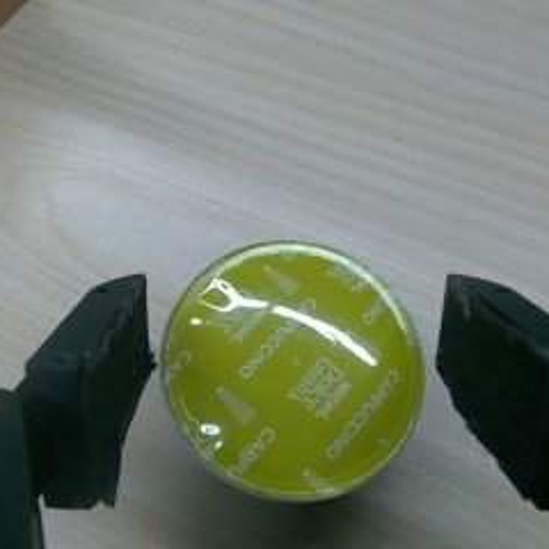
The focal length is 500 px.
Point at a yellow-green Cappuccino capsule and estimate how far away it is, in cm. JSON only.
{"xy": [293, 357], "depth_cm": 8.1}
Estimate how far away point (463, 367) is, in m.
0.086
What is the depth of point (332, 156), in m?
0.166
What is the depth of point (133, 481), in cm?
11.9
